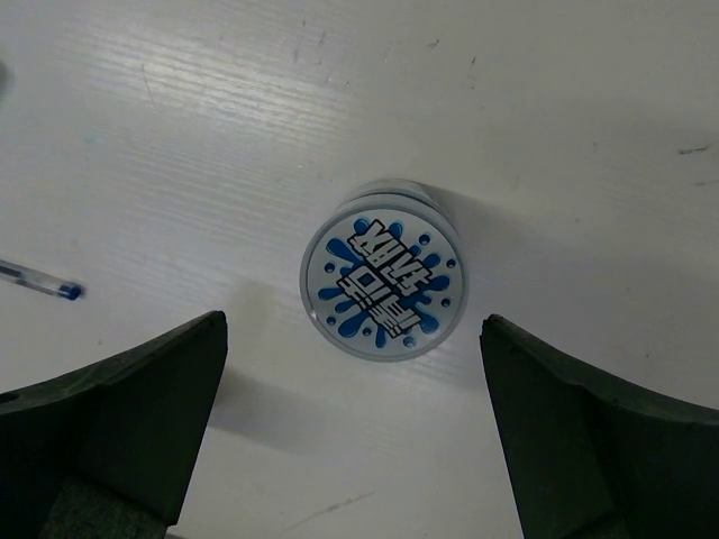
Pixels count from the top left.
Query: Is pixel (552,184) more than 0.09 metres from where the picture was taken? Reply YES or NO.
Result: YES.
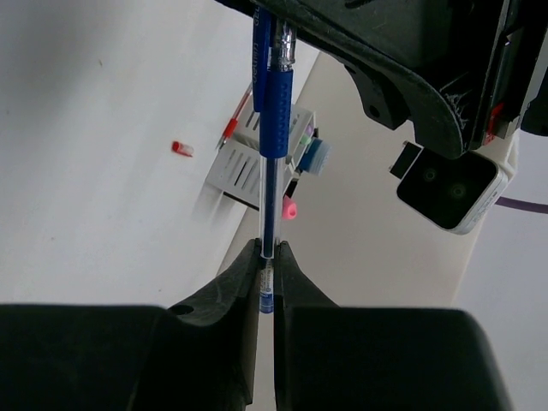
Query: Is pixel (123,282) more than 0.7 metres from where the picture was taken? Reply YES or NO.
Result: NO.
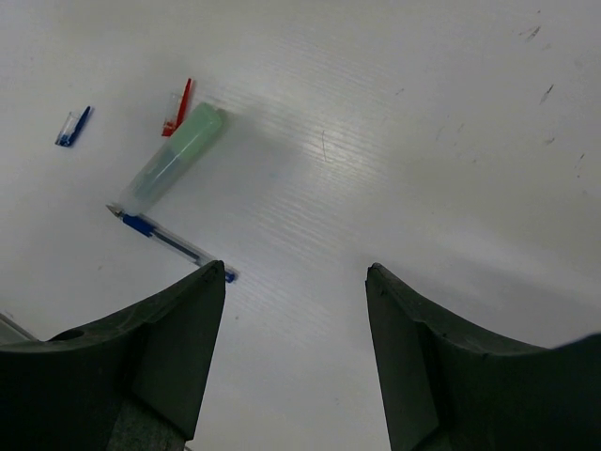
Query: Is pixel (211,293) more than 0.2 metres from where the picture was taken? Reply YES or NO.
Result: NO.
